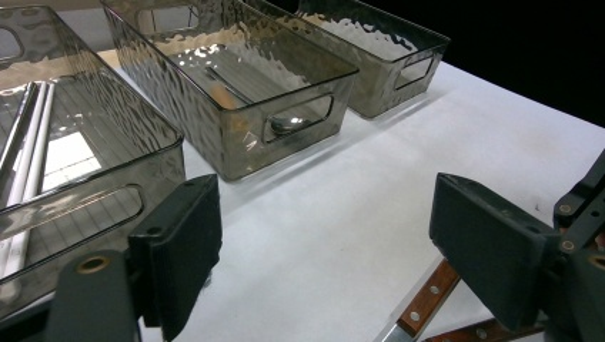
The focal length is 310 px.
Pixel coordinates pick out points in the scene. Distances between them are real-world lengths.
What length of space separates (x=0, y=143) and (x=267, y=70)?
28.3cm

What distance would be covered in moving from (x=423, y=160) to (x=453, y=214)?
26.8 cm

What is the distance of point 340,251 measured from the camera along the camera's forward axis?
240 millimetres

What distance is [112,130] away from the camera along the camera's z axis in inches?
11.69

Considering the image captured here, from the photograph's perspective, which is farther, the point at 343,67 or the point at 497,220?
the point at 343,67

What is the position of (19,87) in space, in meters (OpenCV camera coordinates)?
(-0.300, -0.089, 0.326)

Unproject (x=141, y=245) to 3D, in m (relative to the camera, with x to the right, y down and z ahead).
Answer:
(-0.033, 0.015, 0.063)

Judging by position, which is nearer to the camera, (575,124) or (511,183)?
(511,183)

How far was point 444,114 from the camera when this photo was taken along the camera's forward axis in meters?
0.419

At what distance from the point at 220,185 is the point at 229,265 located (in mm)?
78

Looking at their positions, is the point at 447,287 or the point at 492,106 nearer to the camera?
the point at 447,287

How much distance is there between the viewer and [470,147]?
37.2cm

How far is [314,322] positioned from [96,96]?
0.998 feet

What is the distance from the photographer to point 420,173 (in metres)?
0.323

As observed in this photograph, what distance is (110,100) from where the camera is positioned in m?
0.280

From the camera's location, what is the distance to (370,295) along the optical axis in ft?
0.712

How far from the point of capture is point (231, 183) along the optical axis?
0.275 metres

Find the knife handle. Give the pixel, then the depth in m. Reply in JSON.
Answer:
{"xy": [425, 311], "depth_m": 0.204}
